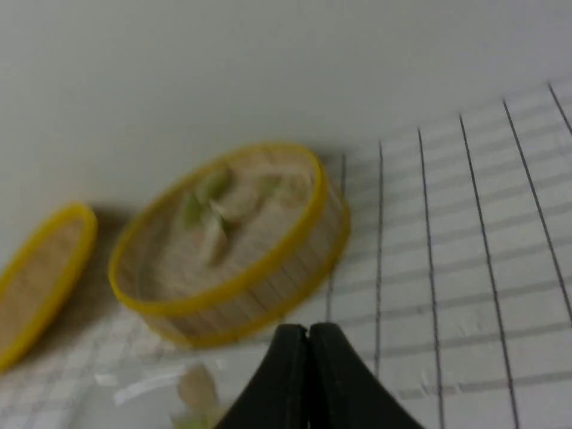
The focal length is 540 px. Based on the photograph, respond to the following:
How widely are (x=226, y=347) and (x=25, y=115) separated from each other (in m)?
0.414

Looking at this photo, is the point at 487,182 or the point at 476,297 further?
the point at 487,182

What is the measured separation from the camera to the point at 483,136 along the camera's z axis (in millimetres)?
577

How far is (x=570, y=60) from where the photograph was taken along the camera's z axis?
0.576 metres

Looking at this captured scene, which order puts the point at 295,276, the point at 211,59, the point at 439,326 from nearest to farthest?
the point at 439,326
the point at 295,276
the point at 211,59

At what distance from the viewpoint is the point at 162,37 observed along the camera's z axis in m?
0.601

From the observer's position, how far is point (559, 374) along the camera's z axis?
356 mm

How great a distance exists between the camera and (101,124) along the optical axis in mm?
697

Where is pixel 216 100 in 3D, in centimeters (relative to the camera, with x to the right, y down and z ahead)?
(-8.4, -13.7, 65.5)

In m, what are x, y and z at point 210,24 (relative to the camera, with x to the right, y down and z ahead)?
(-0.081, -0.203, 0.584)

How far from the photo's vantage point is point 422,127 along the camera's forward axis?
64.1cm

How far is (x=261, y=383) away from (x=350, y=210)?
0.509m

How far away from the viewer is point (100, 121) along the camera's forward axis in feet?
2.276

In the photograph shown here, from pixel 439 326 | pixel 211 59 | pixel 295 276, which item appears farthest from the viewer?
pixel 211 59

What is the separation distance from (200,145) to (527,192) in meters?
0.402

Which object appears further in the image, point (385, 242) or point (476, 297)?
point (385, 242)

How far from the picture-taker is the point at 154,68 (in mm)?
631

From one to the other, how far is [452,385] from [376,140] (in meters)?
0.351

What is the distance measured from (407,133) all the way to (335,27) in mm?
154

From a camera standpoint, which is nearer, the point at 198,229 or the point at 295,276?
the point at 295,276

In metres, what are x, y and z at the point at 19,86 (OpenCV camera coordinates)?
(-0.325, -0.157, 0.668)

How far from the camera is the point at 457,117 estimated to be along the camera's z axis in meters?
0.621

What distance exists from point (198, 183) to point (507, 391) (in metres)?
0.451
